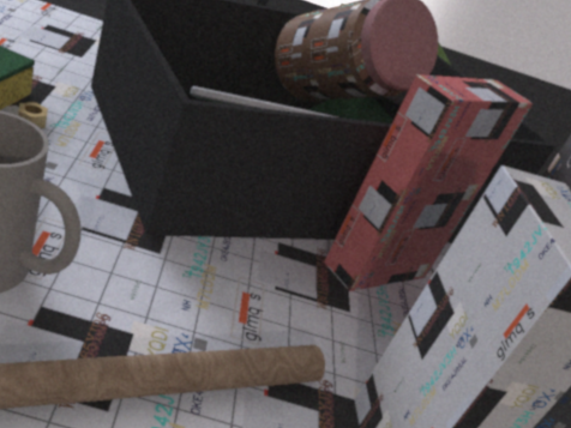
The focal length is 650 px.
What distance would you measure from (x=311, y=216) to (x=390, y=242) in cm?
7.8

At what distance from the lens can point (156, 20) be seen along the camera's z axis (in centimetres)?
67.6

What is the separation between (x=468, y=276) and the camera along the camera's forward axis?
0.35 metres

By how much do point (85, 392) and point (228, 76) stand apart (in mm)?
479

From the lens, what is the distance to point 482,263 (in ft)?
1.12

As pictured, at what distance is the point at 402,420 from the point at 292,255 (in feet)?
0.69

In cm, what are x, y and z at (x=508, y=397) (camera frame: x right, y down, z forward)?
(10.5, 8.7, 31.8)

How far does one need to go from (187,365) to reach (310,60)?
13.41 inches

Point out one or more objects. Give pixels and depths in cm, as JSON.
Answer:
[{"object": "nut", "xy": [34, 113], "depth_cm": 59.8}, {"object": "box", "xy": [424, 179], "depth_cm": 50.1}, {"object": "jar", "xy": [358, 48], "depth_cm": 56.9}]

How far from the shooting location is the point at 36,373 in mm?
339

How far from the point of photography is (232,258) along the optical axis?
53.0cm

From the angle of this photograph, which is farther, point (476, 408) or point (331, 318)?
point (331, 318)

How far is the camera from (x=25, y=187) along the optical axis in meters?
0.37

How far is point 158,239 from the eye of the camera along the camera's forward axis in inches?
20.34

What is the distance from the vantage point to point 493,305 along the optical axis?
0.32m

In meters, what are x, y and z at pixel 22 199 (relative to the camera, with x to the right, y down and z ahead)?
(-0.158, -0.009, 0.377)
